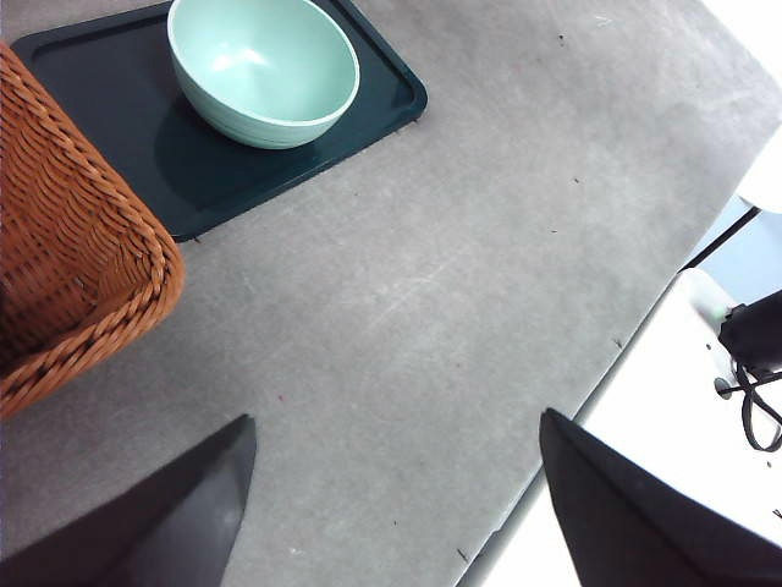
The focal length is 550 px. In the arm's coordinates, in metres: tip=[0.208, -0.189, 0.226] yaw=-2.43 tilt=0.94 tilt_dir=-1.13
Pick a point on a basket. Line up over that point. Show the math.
Basket: at (75, 268)
Where the gripper would land: (265, 541)
Error right in the picture: about -0.118 m
Error up in the picture: about 0.125 m
Picture right, in the arm's axes = (cos(yaw), sin(yaw)) = (cos(-2.43), sin(-2.43)) = (-0.757, -0.653)
Picture up, in the arm's axes = (-sin(yaw), cos(yaw)) = (0.653, -0.757)
Move = error right * picture right + error up * picture up = -0.118 * (-0.757, -0.653) + 0.125 * (0.653, -0.757) = (0.171, -0.018) m
New position = tip + move = (0.208, -0.189) + (0.171, -0.018) = (0.379, -0.207) m
Distance to move = sqrt(0.171^2 + (-0.018)^2) = 0.172 m
Lined up already (within 0.02 m)? 0.172 >= 0.02, so no
